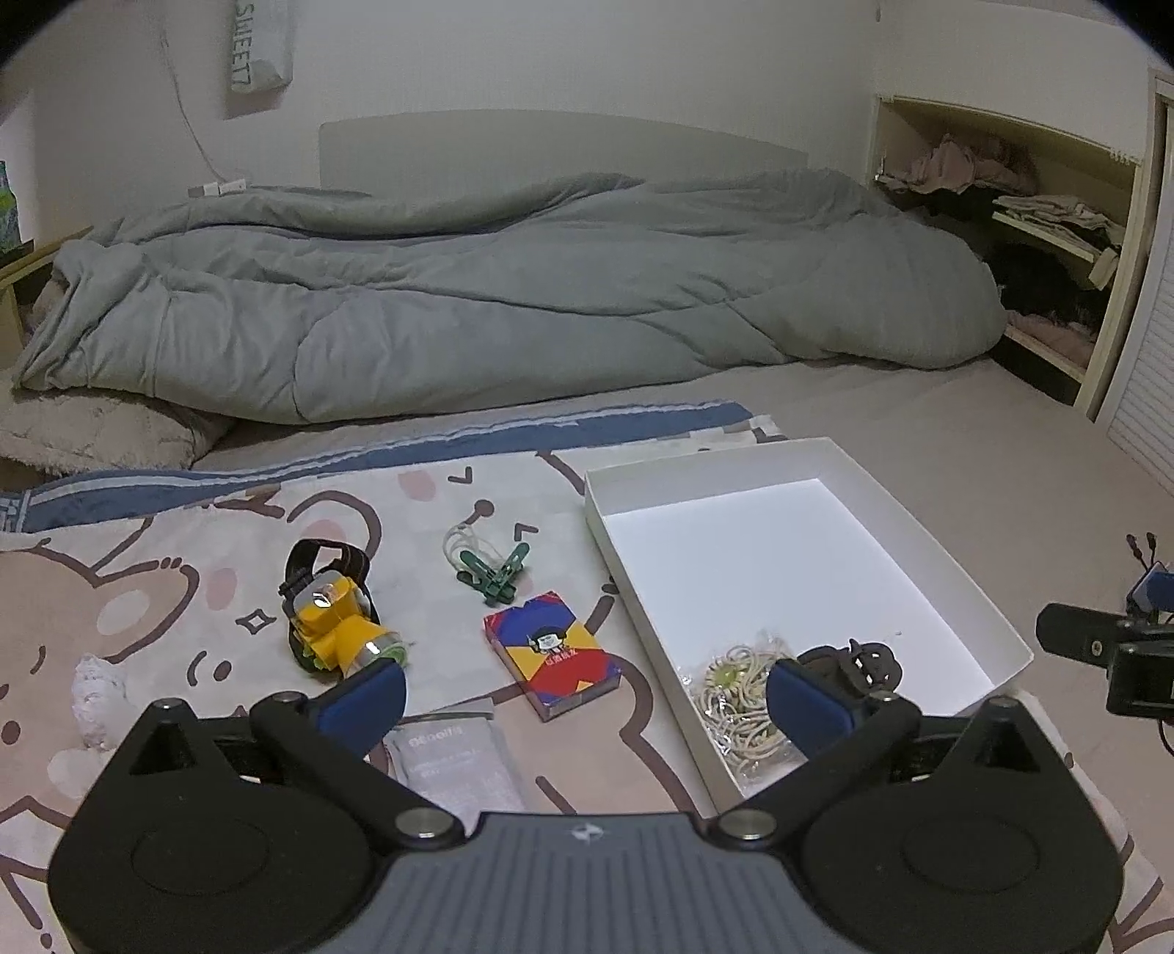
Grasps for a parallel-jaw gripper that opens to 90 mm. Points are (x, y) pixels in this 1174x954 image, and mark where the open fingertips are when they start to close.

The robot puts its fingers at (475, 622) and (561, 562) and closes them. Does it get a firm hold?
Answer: No

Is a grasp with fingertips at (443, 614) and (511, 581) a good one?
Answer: No

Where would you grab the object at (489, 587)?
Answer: [[473, 600], [537, 557]]

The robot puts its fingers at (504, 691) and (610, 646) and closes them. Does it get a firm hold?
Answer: Yes

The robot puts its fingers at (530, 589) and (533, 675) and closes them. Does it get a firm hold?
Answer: No

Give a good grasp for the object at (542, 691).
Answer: [[497, 677], [598, 633]]

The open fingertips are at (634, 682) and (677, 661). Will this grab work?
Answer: Yes

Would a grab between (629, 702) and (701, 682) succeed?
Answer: Yes

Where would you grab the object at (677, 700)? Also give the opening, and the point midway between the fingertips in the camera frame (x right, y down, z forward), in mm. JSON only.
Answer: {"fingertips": [[633, 681], [679, 663]], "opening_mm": 35, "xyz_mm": [45, 89, 353]}

